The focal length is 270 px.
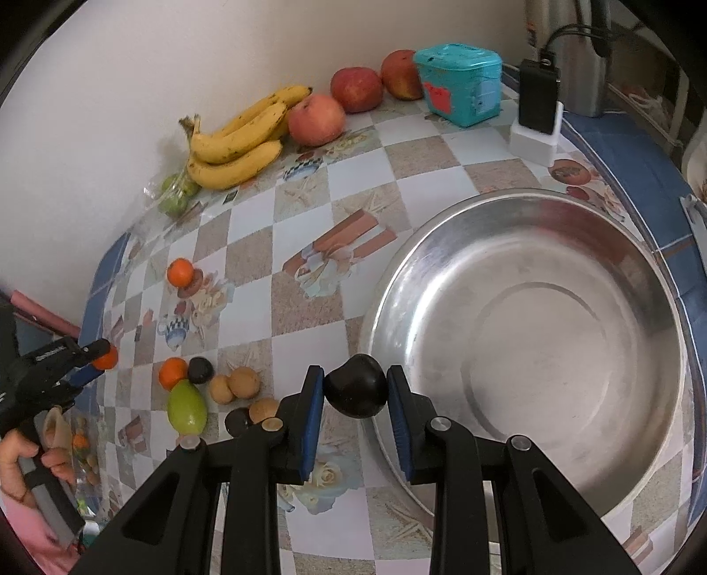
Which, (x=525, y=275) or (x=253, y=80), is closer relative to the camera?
(x=525, y=275)

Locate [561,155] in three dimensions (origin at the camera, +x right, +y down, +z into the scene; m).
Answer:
(0.220, -0.156, 0.188)

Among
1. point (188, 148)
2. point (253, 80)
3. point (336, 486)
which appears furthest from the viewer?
point (188, 148)

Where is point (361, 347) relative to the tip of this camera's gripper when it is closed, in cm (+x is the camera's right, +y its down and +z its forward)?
(0.5, -1.1, 2.8)

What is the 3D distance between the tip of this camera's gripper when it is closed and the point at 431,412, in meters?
0.050

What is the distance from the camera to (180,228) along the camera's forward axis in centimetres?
35.4

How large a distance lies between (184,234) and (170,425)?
0.271 meters

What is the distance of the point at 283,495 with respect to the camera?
166 mm

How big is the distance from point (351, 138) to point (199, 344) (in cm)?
29.7

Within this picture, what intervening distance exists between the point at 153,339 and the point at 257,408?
0.751 ft

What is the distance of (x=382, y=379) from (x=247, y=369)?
0.132 meters

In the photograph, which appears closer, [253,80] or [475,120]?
[475,120]

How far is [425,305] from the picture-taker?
7.10 inches

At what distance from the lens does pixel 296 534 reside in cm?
15.0

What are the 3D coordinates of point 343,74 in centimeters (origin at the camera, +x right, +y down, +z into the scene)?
(-1.2, -31.5, 27.2)

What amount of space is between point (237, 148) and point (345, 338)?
0.955 feet

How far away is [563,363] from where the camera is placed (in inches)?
5.41

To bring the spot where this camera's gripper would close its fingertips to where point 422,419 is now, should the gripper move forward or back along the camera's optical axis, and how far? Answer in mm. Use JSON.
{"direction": "back", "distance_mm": 46}

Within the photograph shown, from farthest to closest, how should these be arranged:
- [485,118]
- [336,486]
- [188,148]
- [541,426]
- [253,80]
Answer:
[188,148], [253,80], [485,118], [336,486], [541,426]

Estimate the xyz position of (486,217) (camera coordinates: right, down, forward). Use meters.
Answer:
(0.095, -0.061, 0.168)

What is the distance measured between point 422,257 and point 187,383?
0.224m

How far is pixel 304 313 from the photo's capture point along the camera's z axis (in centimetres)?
22.0

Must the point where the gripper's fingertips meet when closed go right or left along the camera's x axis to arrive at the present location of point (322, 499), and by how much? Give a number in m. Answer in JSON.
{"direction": "left", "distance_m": 0.022}

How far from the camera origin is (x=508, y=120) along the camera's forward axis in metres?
0.227

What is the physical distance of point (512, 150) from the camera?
205mm

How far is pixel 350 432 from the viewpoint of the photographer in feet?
0.563
